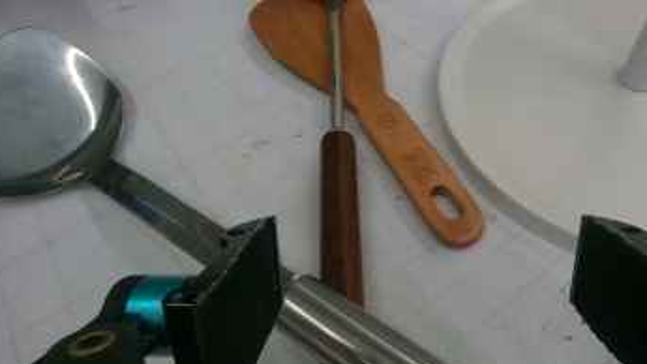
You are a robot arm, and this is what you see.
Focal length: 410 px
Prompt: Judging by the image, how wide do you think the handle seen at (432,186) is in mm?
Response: Approximately 25 mm.

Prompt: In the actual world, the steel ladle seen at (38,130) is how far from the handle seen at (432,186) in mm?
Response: Approximately 220 mm.

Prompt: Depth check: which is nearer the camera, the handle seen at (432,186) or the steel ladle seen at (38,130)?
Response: The handle.

